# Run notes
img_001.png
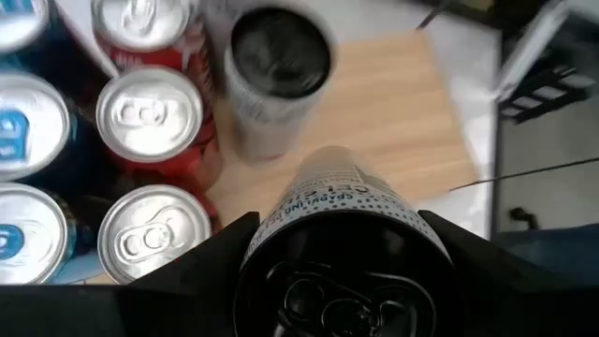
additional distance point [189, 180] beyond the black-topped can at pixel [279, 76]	1.6 inches.
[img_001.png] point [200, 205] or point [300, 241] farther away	Point [200, 205].
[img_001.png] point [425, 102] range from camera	13.6 inches.
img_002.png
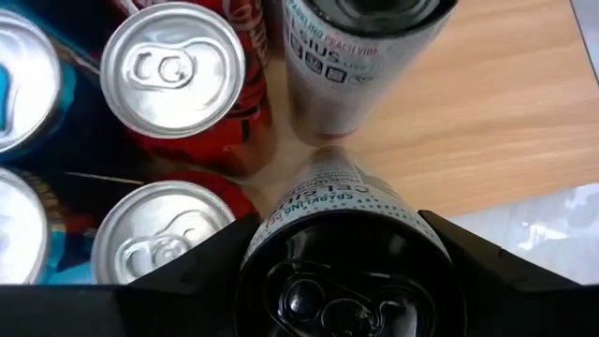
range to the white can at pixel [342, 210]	2.6 inches.
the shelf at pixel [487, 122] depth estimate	9.4 inches.
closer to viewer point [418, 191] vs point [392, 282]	Point [392, 282].
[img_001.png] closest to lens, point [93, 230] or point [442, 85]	Point [93, 230].
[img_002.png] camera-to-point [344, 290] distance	2.6 inches.
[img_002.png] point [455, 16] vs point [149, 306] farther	Point [455, 16].
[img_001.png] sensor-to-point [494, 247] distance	3.0 inches.
